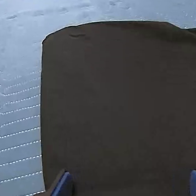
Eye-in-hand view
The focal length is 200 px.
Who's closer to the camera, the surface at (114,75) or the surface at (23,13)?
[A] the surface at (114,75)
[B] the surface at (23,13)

[A]

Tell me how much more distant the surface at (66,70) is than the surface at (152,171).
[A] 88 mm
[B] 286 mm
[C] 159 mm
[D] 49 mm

[A]

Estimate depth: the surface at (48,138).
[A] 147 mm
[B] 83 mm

[A]

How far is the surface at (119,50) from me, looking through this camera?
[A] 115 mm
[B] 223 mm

[B]

